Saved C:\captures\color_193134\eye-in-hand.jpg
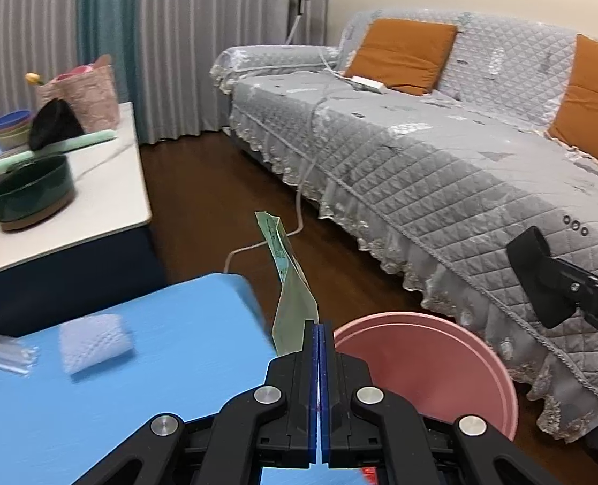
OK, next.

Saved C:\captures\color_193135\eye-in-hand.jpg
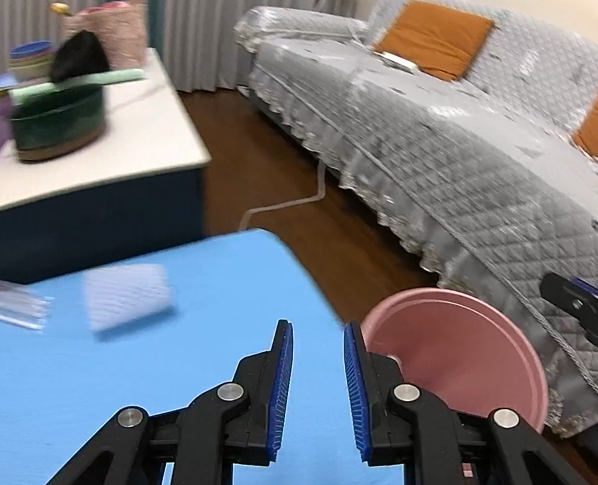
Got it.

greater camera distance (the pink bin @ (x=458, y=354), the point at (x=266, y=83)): the point at (x=266, y=83)
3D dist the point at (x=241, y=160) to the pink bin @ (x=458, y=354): 1.03 m
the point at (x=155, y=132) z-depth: 0.36 m
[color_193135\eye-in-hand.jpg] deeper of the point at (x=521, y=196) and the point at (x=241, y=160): the point at (x=241, y=160)
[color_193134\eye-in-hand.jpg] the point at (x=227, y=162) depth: 1.65 m
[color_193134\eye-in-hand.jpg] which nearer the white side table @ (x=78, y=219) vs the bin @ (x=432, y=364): the white side table
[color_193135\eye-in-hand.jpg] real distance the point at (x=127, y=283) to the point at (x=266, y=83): 1.35 m
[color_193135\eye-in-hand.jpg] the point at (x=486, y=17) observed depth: 1.00 m
